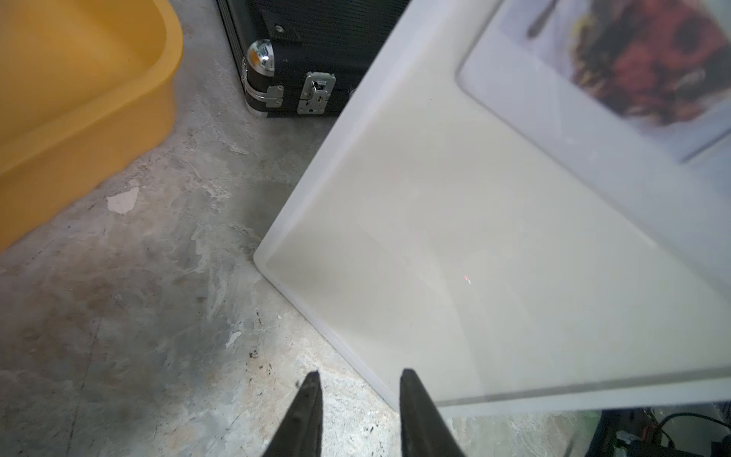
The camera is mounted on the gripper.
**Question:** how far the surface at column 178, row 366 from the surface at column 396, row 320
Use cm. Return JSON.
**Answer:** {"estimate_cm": 13.6}

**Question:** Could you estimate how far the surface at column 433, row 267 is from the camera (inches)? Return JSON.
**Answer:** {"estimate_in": 4.6}

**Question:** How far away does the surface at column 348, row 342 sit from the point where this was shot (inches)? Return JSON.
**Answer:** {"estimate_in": 7.1}

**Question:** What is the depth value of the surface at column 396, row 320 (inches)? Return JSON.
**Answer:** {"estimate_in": 5.7}

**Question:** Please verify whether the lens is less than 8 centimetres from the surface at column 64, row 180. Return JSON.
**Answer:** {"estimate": false}

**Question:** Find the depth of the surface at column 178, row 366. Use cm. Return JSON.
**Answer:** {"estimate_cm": 15.7}

